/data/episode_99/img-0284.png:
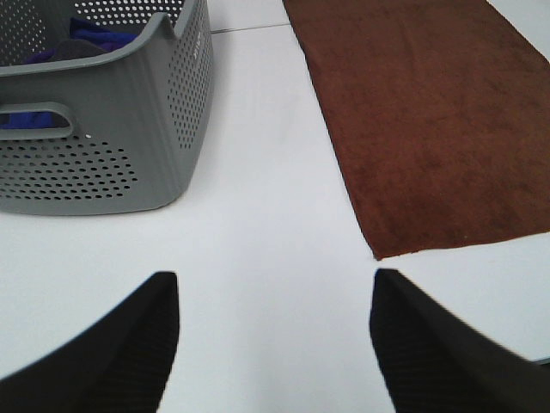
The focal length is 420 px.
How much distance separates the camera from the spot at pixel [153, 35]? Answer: approximately 0.326 m
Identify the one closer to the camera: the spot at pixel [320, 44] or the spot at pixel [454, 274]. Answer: the spot at pixel [454, 274]
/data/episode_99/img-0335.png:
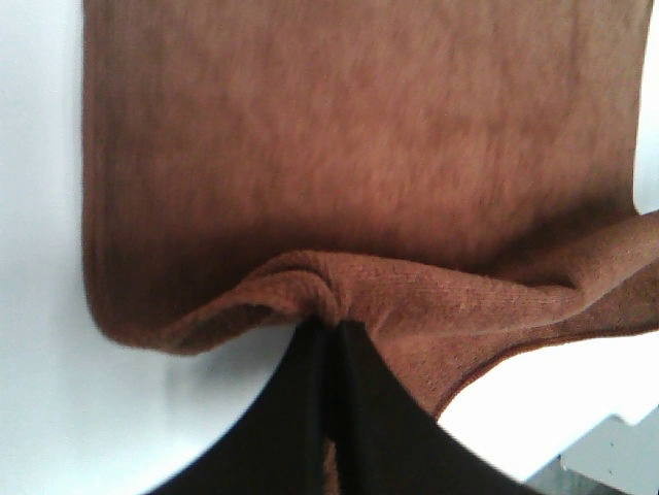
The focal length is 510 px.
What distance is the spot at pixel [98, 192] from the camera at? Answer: approximately 0.120 m
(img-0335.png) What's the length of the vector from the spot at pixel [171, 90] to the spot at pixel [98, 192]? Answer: approximately 0.031 m
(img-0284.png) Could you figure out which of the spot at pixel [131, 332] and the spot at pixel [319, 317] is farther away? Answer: the spot at pixel [319, 317]
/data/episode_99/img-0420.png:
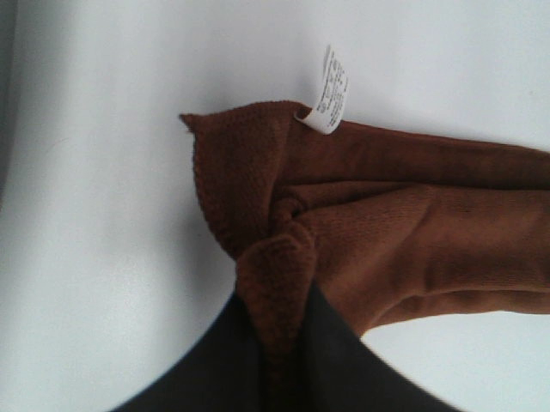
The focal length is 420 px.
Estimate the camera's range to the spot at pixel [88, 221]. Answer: approximately 0.240 m
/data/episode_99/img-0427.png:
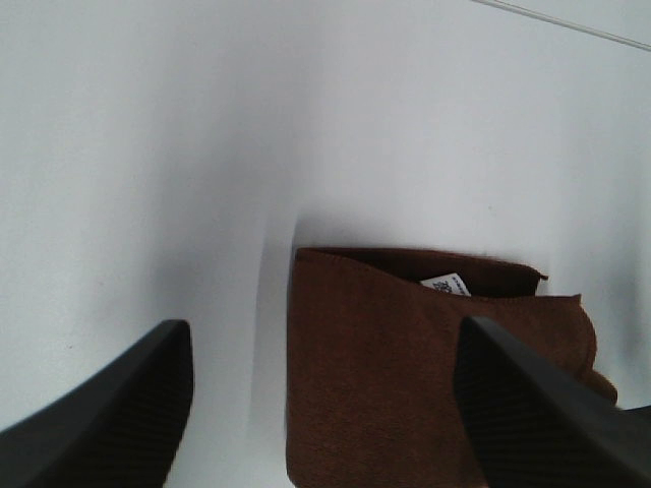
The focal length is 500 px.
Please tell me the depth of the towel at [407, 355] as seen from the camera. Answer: approximately 0.244 m
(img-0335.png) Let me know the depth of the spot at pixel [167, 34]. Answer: approximately 0.124 m
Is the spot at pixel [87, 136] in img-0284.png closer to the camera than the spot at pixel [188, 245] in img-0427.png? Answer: nope
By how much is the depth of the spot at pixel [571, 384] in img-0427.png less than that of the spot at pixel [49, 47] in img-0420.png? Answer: 0.143 m
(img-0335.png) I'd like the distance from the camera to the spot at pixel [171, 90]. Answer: approximately 0.127 m
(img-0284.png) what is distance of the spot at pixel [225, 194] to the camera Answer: approximately 0.469 m
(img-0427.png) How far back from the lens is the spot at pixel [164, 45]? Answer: approximately 0.253 m
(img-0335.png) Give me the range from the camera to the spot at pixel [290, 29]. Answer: approximately 0.145 m
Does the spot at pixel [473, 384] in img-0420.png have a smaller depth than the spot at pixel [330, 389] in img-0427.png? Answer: nope
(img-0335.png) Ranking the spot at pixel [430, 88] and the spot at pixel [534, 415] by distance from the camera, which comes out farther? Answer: the spot at pixel [534, 415]
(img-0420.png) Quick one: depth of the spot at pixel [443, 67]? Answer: approximately 0.279 m
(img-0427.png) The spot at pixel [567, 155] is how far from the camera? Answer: approximately 0.326 m
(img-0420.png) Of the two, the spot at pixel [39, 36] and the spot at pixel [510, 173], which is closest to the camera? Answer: the spot at pixel [39, 36]
